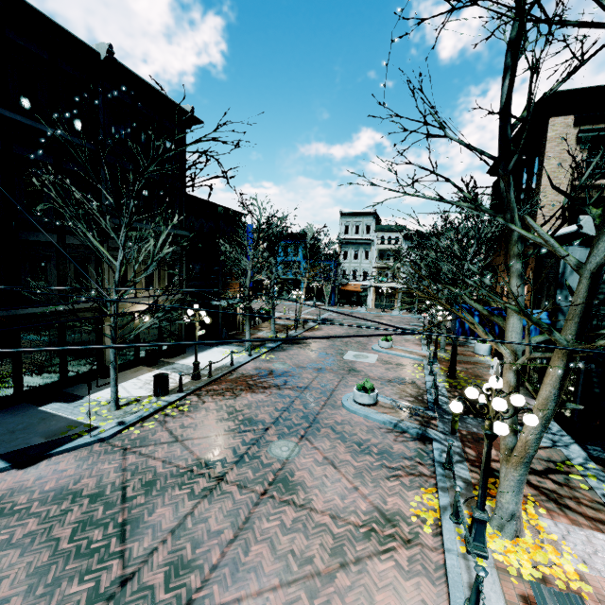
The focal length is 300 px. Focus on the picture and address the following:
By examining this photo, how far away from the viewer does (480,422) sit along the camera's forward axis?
1168cm

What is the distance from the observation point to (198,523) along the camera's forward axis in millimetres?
6762

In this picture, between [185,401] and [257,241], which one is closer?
[185,401]

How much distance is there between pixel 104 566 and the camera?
5719 mm

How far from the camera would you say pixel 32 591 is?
5.25 m

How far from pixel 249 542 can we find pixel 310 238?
966 inches

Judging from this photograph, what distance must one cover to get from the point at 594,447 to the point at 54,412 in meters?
18.9

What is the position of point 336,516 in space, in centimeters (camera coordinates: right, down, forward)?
(79, 503, 710)

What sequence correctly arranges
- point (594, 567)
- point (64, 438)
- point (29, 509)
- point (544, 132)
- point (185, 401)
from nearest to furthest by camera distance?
point (594, 567) < point (29, 509) < point (64, 438) < point (185, 401) < point (544, 132)

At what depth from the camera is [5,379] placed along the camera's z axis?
36.4 ft

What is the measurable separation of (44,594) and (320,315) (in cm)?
3301

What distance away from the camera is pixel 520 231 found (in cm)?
558

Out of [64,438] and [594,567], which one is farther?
[64,438]

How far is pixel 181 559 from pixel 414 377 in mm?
13783

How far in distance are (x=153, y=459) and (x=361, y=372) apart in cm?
1130

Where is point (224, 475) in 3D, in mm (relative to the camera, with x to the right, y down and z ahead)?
(-2151, 4759, 8344)

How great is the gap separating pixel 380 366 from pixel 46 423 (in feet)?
51.5

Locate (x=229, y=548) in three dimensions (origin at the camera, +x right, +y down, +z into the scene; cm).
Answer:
(-150, 503, 618)

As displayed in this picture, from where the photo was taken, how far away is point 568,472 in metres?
8.92

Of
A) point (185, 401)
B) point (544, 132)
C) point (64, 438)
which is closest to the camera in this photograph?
point (64, 438)

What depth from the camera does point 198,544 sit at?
20.5 feet

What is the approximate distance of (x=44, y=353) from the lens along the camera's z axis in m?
12.2

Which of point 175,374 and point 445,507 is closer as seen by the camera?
point 445,507
